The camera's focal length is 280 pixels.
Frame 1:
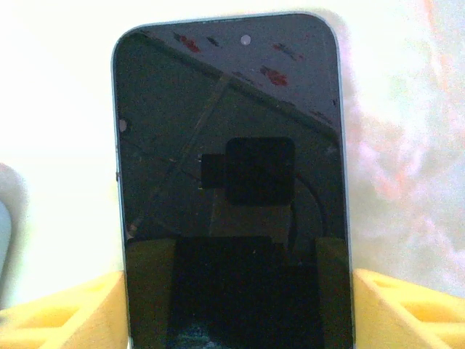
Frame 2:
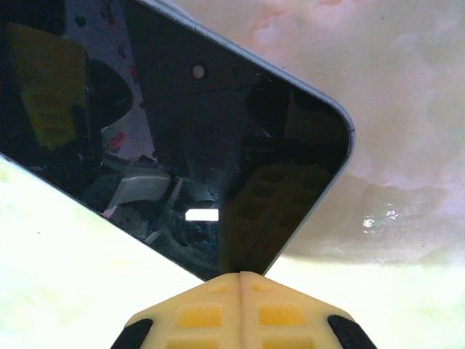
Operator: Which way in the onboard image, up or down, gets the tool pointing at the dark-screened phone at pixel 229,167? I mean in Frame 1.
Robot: Up.
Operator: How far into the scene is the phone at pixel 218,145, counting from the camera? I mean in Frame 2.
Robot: ~9.0 cm.
